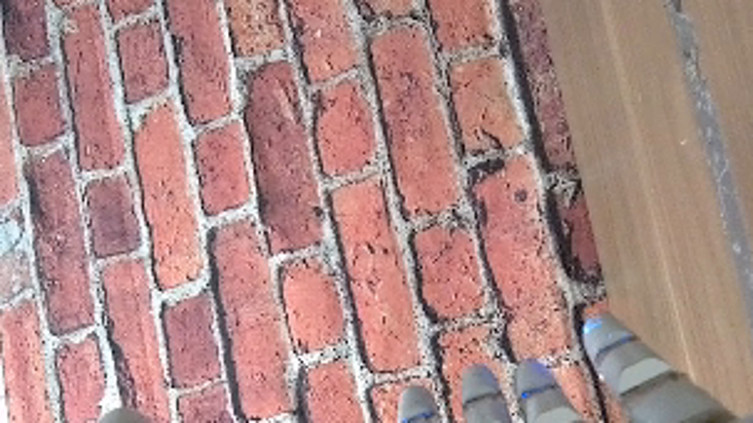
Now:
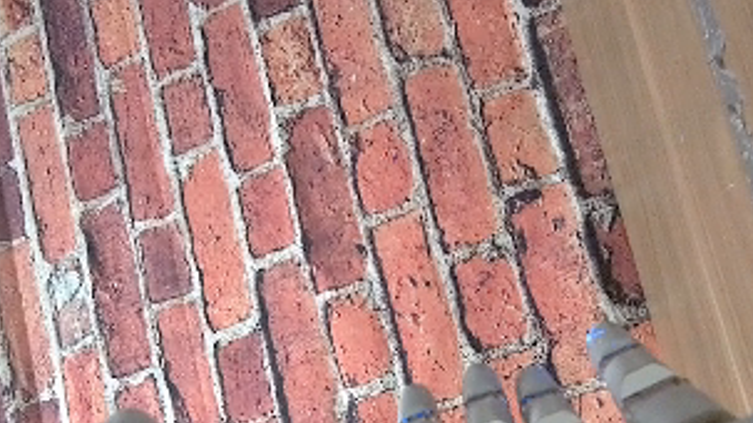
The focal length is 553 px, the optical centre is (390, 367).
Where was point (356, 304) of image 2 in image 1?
[311, 269]
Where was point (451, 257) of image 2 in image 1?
[410, 225]
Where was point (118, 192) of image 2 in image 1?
[65, 140]
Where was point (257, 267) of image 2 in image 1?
[209, 225]
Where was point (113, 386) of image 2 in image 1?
[52, 344]
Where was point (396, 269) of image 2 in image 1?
[354, 235]
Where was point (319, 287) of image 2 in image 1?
[273, 249]
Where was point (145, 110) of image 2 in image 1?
[97, 54]
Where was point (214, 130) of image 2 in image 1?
[171, 80]
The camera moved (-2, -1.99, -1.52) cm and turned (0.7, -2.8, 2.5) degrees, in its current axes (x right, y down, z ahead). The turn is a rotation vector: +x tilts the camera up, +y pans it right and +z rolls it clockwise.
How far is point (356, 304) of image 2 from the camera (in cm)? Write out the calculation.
Same point in image 1: (311, 269)
Lens distortion: small, but non-square pixels can throw off triangulation
Depth by eye: about 56.2 cm
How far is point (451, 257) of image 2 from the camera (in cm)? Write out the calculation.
Same point in image 1: (410, 225)
Lens distortion: small, but non-square pixels can throw off triangulation
Depth by eye: about 54.3 cm
